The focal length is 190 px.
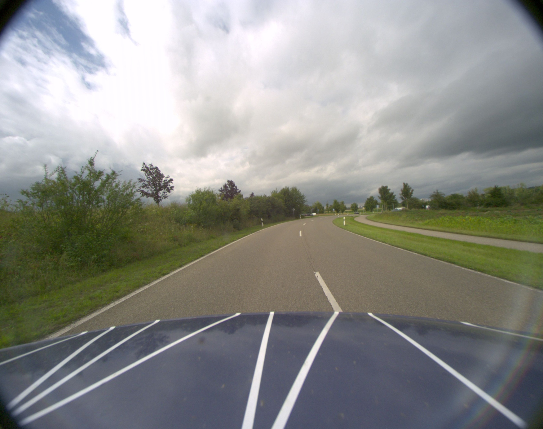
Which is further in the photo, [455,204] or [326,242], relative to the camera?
[455,204]

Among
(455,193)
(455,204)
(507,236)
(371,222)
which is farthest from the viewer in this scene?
(455,193)

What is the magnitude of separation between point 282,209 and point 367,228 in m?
25.5

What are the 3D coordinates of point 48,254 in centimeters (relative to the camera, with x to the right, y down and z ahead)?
(-668, 114, 569)

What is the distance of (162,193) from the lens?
63.8ft

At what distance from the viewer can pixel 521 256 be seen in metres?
6.54

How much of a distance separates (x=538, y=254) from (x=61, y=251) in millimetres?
16267

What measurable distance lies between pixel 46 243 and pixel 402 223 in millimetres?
27366

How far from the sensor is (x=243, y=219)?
922 inches

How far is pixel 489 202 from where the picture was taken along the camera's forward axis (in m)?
50.1

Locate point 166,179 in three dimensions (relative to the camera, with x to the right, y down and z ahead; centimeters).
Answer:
(-1054, -371, 1900)

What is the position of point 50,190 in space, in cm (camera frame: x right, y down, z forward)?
(-693, -82, 595)

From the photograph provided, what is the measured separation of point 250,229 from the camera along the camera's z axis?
830 inches

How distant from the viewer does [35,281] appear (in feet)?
14.9

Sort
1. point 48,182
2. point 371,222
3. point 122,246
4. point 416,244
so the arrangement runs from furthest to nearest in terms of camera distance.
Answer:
point 371,222, point 416,244, point 122,246, point 48,182

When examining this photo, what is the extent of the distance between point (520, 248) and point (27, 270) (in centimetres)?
1719

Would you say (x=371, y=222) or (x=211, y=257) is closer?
(x=211, y=257)

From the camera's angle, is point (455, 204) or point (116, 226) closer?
point (116, 226)

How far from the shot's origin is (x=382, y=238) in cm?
1162

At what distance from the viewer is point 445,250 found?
319 inches

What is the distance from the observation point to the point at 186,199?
49.5ft

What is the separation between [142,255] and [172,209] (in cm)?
896

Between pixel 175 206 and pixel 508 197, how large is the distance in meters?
80.8
